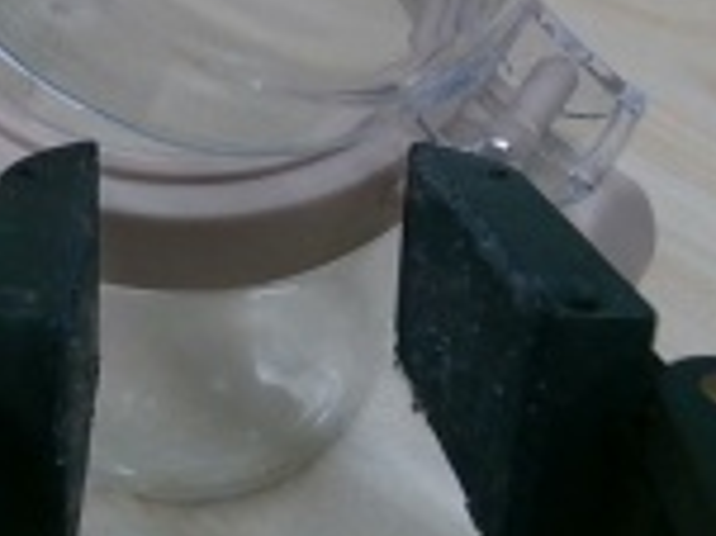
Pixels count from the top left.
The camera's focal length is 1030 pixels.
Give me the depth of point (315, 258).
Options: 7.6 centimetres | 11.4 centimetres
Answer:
11.4 centimetres
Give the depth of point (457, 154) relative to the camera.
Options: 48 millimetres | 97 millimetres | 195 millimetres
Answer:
97 millimetres
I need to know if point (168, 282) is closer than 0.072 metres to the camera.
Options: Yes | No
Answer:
No
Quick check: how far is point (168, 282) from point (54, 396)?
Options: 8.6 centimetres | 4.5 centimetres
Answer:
4.5 centimetres
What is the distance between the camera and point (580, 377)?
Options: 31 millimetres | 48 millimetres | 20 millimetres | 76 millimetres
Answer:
76 millimetres
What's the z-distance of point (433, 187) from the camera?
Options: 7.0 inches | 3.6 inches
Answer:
3.6 inches
